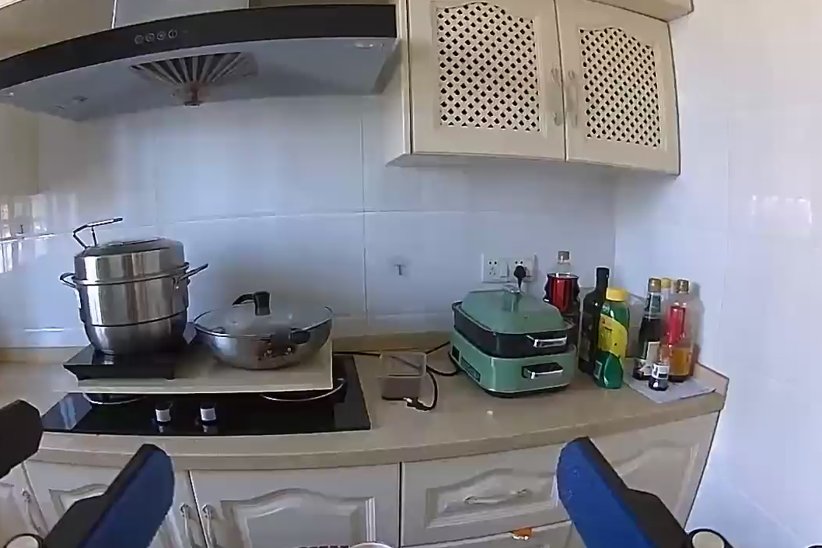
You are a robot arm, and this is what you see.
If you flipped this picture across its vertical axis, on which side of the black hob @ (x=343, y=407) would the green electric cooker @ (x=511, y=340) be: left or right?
left
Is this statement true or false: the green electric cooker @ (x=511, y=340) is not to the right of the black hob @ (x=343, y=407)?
false
